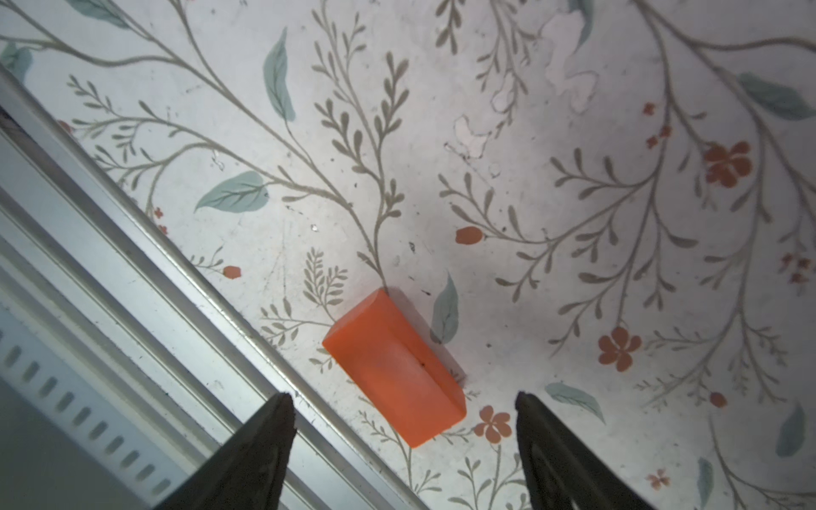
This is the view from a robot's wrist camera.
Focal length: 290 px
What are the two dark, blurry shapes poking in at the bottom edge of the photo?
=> They are the fingers of the gripper.
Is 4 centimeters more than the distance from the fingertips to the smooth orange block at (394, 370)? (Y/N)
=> Y
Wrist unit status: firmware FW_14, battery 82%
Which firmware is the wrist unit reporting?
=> The wrist unit is reporting firmware FW_14.
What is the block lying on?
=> A surface with a floral pattern
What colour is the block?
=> Orange
